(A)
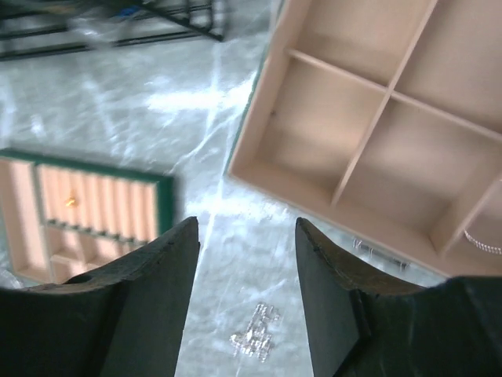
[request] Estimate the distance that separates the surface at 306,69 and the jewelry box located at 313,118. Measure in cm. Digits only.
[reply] 3.6
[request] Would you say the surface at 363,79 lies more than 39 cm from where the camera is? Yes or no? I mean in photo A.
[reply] No.
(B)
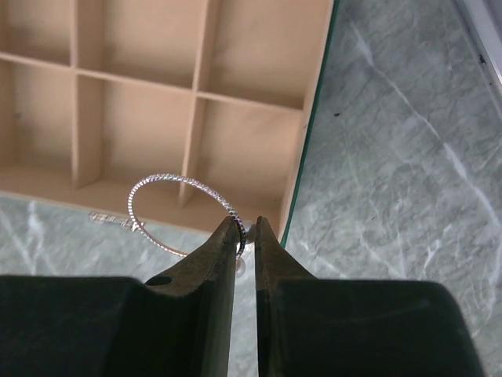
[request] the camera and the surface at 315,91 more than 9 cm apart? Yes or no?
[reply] Yes.
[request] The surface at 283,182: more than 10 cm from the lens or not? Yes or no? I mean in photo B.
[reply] Yes.
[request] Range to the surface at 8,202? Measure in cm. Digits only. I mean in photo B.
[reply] 26.9
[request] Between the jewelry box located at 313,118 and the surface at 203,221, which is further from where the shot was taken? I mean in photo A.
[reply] surface at 203,221
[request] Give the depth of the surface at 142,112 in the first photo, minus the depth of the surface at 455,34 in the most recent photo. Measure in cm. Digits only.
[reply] 7.4
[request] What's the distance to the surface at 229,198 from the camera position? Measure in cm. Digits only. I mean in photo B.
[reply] 24.7
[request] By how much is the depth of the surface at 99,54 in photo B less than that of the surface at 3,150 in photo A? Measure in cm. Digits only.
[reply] 11.9
